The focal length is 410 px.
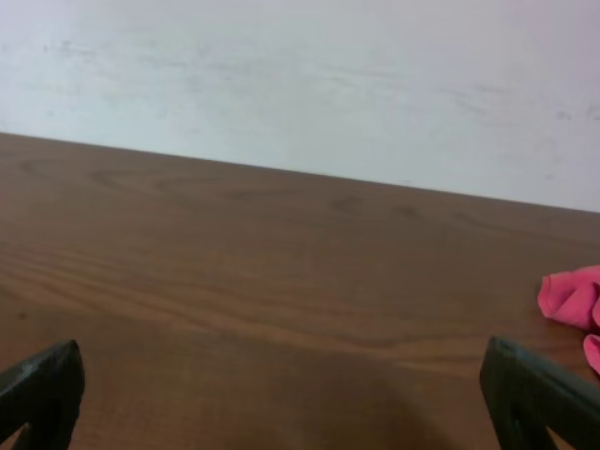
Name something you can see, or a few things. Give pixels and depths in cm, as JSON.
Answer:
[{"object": "white wall", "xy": [283, 75], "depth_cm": 55.4}]

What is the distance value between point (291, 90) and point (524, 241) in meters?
0.356

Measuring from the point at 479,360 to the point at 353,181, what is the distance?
0.332 metres

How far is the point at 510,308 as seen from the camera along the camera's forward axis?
0.394 m

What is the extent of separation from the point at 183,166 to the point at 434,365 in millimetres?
434

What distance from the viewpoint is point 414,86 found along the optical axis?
1.792 ft

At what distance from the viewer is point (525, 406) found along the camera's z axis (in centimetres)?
8.3

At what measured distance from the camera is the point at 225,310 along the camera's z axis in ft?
1.136

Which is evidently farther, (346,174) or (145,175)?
(346,174)

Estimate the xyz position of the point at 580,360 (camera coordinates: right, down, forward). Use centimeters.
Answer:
(23.1, 11.2, 34.4)

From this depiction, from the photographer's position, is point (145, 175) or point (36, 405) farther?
point (145, 175)

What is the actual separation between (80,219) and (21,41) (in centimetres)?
33.2

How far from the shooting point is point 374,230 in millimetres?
490

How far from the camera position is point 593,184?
585 mm

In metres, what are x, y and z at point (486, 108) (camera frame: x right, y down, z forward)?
(0.248, -0.156, 0.551)

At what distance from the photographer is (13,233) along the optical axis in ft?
1.340

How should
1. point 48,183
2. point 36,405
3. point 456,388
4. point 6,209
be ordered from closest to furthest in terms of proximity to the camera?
point 36,405 → point 456,388 → point 6,209 → point 48,183

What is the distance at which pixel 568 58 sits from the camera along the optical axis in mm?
517
